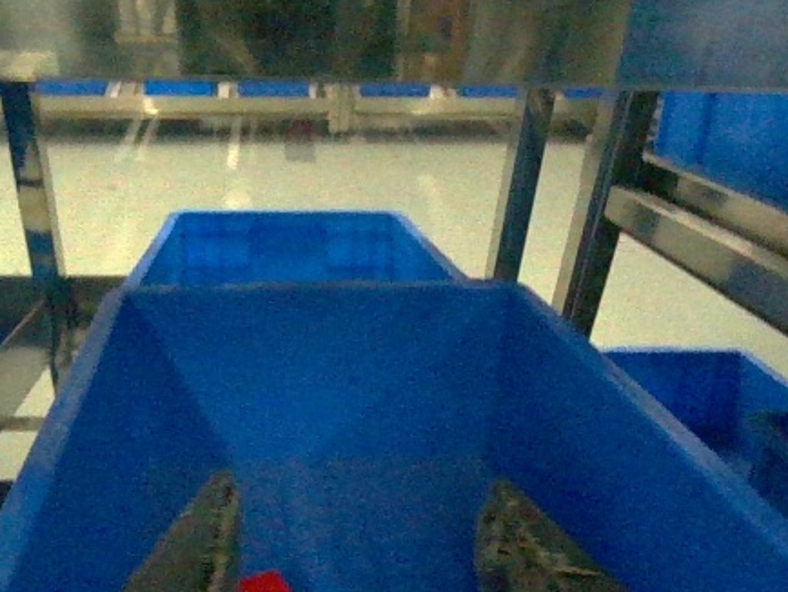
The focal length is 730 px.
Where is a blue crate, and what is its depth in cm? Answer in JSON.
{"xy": [200, 247], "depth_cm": 102.1}
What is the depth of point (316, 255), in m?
1.053
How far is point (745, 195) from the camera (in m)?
0.765
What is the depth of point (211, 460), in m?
0.658
